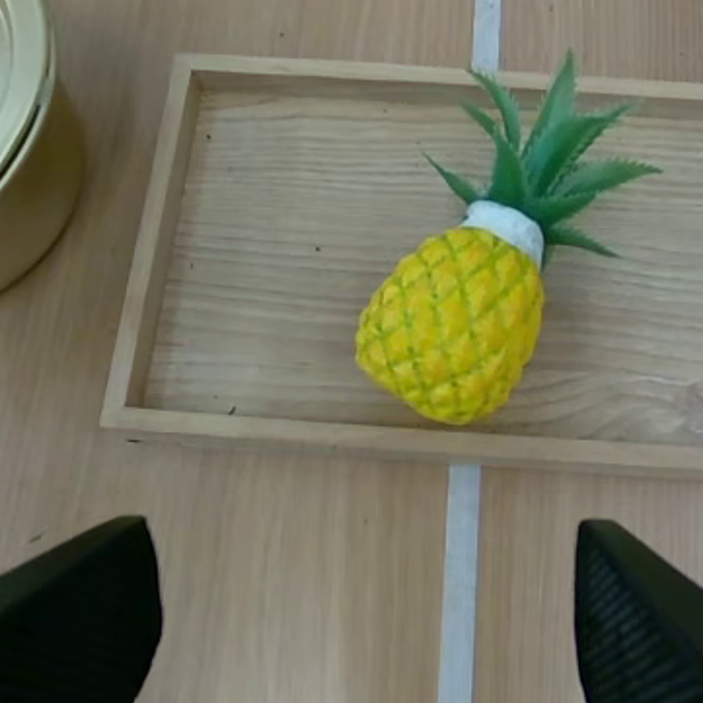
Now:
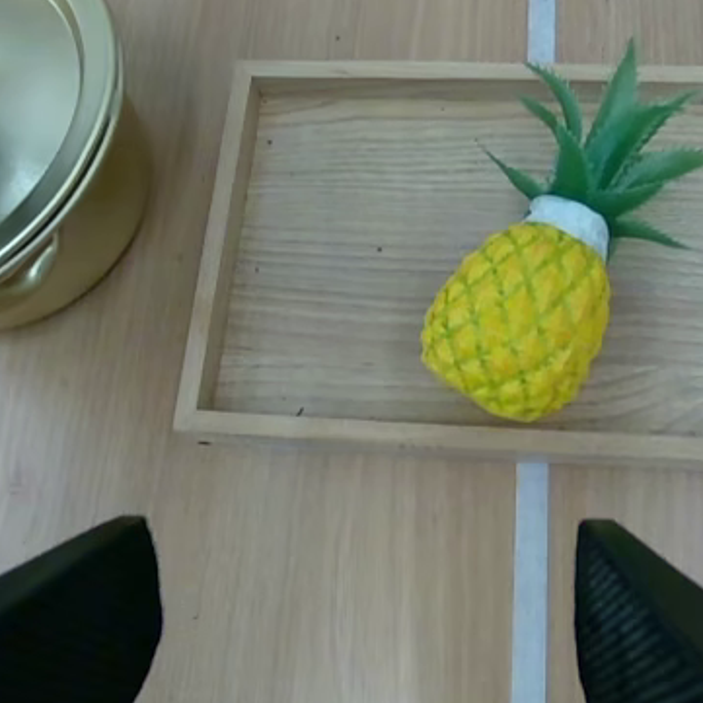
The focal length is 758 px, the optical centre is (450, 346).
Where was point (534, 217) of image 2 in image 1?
[470, 222]
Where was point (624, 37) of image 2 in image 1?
[565, 48]
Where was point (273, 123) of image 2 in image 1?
[213, 118]
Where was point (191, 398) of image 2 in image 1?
[120, 395]
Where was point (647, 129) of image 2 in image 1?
[583, 140]
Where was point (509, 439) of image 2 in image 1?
[442, 441]
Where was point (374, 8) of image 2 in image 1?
[320, 7]
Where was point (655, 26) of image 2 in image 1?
[597, 38]
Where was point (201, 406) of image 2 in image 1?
[130, 403]
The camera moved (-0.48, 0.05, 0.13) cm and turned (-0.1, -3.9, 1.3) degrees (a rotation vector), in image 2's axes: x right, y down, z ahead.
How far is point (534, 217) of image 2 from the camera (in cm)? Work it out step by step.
Match in image 1: (470, 222)
Lens distortion: small
Corrected for the turn = (470, 222) rotated by (0.1, 3.9, -1.3) degrees = (519, 219)
Disparity in x = 519 − 534 = -15 px
Pixels from centre = 519 − 450 = 69 px
Depth = (focal length × move right − pixels from centre × move ahead) ÷ disparity = (758 × (-0.48) − 69 × 0.13) ÷ (-15) = (-363.84 − 8.97) ÷ (-15) = -372.81 ÷ (-15) = 24.9 cm
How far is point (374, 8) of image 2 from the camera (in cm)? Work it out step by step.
Match in image 1: (320, 7)
Lens distortion: small
Corrected for the turn = (320, 7) rotated by (0.1, 3.9, -1.3) degrees = (365, 11)
Disparity in x = 365 − 374 = -9 px, too small to triangulate
Estimated depth ≈ 35.2 cm
